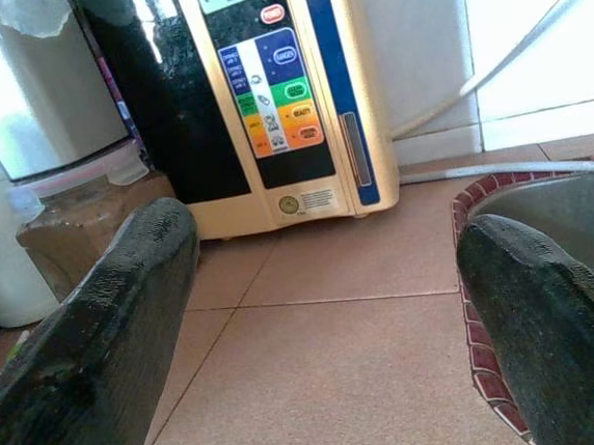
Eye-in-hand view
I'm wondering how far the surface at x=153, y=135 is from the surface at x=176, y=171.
4.2 cm
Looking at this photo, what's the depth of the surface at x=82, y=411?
5.7 cm
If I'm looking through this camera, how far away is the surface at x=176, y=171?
43.8 cm
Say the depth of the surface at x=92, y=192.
36.0 cm
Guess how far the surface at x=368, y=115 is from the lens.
36.9 cm
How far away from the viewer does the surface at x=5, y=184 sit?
39.1 cm
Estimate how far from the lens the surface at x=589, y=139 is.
46.6 cm
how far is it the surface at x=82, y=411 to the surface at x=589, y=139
56.0 cm
